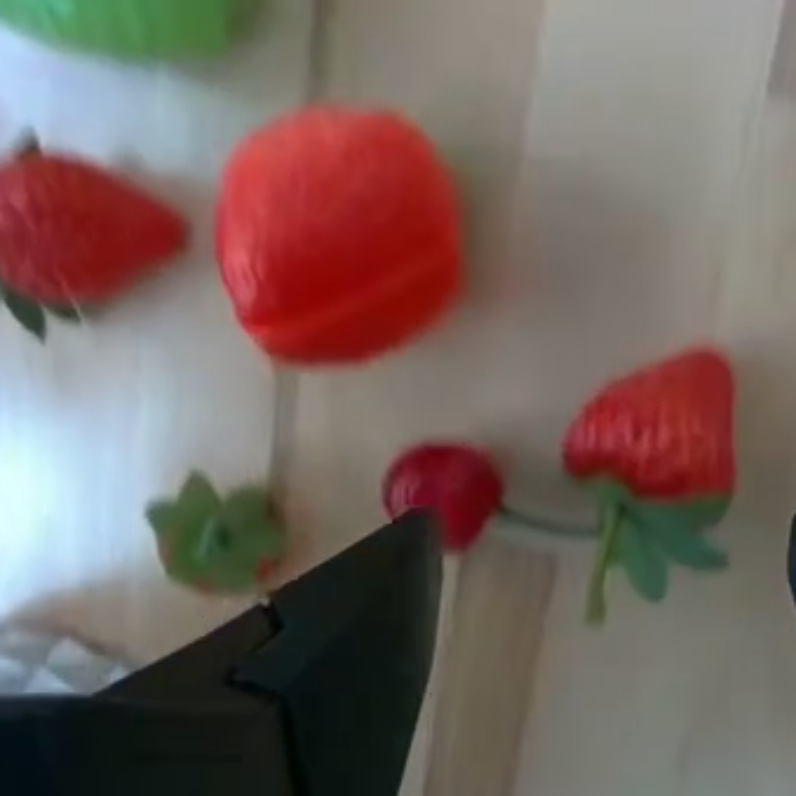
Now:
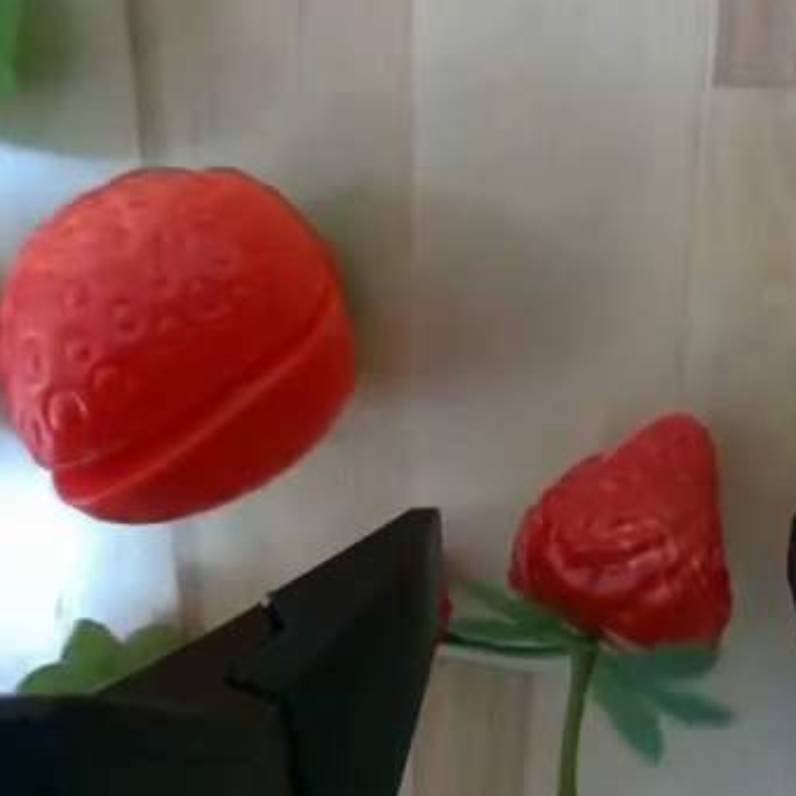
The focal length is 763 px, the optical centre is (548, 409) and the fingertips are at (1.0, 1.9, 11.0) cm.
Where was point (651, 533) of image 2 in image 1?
[676, 429]
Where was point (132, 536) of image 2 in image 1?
[243, 406]
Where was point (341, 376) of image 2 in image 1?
[447, 286]
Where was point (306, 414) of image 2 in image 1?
[417, 310]
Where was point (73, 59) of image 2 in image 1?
[265, 23]
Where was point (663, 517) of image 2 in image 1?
[686, 419]
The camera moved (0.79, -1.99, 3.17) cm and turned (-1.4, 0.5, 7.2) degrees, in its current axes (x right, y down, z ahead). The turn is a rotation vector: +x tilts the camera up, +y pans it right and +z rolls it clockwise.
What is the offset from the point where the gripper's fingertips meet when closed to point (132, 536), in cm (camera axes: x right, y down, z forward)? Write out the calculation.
Same point in image 1: (243, 406)
Lens distortion: small
Without the rotation = (243, 406) rotated by (1.4, -0.5, -7.2) degrees = (236, 426)
Parallax in y = 426 - 536 = -110 px
Pixels from centre = 426 - 409 = 17 px
Depth = (focal length * move down - pixels from centre * move ahead) / parallax = (763 * (-1.99) - 17 * 3.17) / (-110) = (-1518.37 - 53.89) / (-110) = -1572.26 / (-110) = 14.3 cm
Right of the camera = (x - centre x) * depth / focal length = (132 - 548) * 14.3 / 763 = -7.8 cm
Down from the camera = (y - centre y) * depth / focal length = (536 - 409) * 14.3 / 763 = 2.4 cm
Offset = (right, down, depth) - fingertips = (-7.8, 2.4, 14.3) - (1.0, 1.9, 11.0) = (-8.8, 0.5, 3.3) cm
If I closed now, would that point be between the fingertips? no
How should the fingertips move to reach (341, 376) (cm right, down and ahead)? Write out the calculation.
Same point in image 1: (447, 286)
Lens distortion: small
Without the rotation = (447, 286) rotated by (1.4, -0.5, -7.2) degrees = (424, 281)
Parallax in y = 281 - 376 = -95 px
Pixels from centre = 281 - 409 = -128 px
Depth = (focal length * move down - pixels from centre * move ahead) / parallax = (763 * (-1.99) - (-128) * 3.17) / (-95) = (-1518.37 - (-405.76)) / (-95) = -1112.61 / (-95) = 11.7 cm
Right of the camera = (x - centre x) * depth / focal length = (341 - 548) * 11.7 / 763 = -3.2 cm
Down from the camera = (y - centre y) * depth / focal length = (376 - 409) * 11.7 / 763 = -0.5 cm
Offset = (right, down, depth) - fingertips = (-3.2, -0.5, 11.7) - (1.0, 1.9, 11.0) = (-4.2, -2.4, 0.7) cm
If I closed now, would that point be between the fingertips? no
